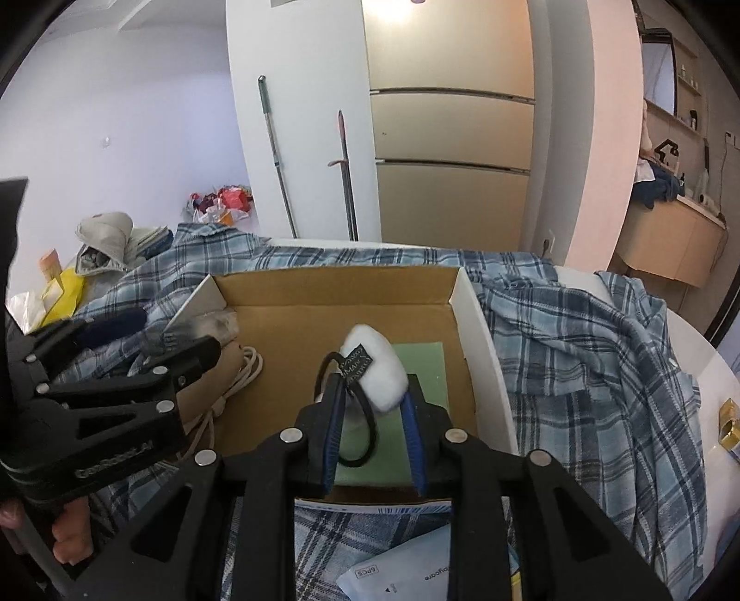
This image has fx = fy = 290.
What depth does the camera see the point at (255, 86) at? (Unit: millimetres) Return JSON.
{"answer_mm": 1127}
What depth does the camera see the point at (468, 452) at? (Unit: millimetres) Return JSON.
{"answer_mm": 69}
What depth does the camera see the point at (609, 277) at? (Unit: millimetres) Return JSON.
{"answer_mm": 260}
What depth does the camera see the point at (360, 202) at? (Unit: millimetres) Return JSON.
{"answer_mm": 1503}
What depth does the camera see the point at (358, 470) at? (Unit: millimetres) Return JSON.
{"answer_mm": 122}
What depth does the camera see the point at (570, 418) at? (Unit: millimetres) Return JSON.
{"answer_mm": 152}
